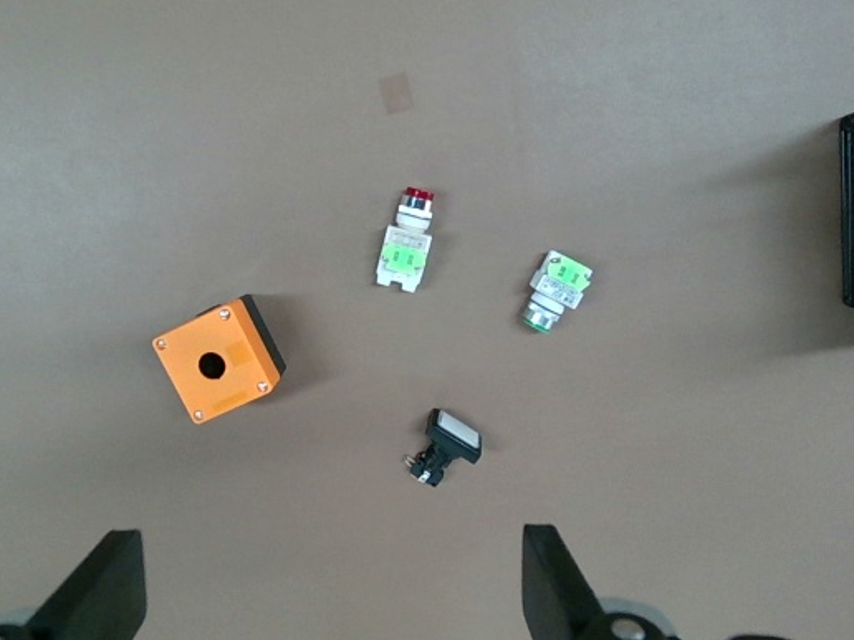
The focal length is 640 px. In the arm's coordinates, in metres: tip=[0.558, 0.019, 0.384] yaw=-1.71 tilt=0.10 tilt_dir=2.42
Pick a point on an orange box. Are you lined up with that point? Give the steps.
Orange box: pixel (224, 362)
Going straight down, the gripper lands at: (391, 292)
Offset right in the picture ≈ -0.135 m
Offset up in the picture ≈ -0.049 m
Picture right, in the arm's axes = (cos(yaw), sin(yaw)) = (cos(-1.71), sin(-1.71)) = (-0.139, -0.990)
Picture up, in the arm's axes = (-sin(yaw), cos(yaw)) = (0.990, -0.139)
Move = offset right · picture right + offset up · picture up = -0.135 · (-0.139, -0.990) + (-0.049) · (0.990, -0.139) = (-0.030, 0.140) m
Target = tip + move = (0.558, 0.019) + (-0.030, 0.140) = (0.528, 0.159) m
Distance to move = √((-0.030)² + 0.140²) = 0.143 m
Lined up (within 0.02 m)? 0.143 ≥ 0.02, so no
